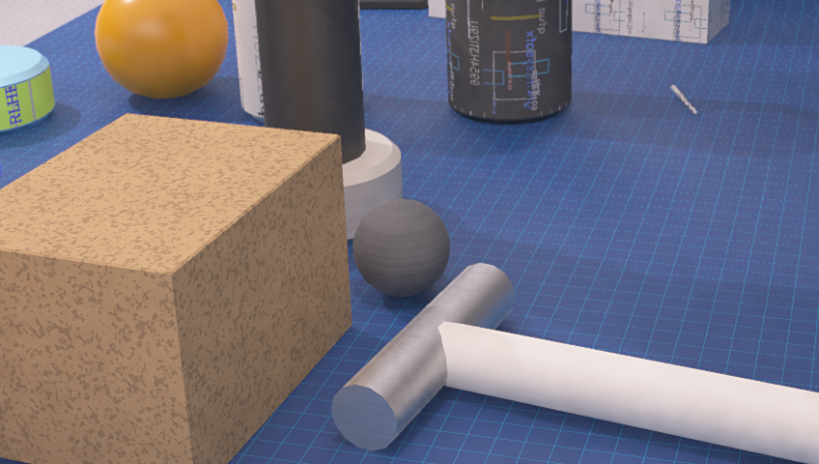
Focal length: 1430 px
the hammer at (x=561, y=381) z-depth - 524 millimetres
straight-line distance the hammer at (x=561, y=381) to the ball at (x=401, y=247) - 113 millimetres
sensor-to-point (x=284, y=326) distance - 546 millimetres
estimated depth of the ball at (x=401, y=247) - 609 millimetres
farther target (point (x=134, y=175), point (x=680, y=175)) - point (x=680, y=175)
